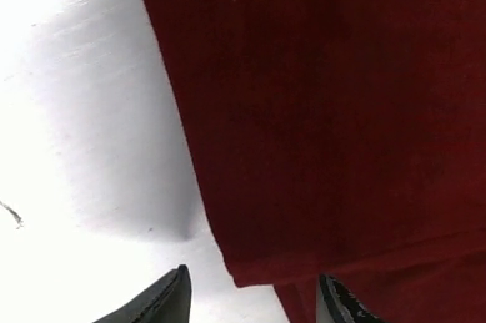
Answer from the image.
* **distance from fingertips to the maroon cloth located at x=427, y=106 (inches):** 2.9
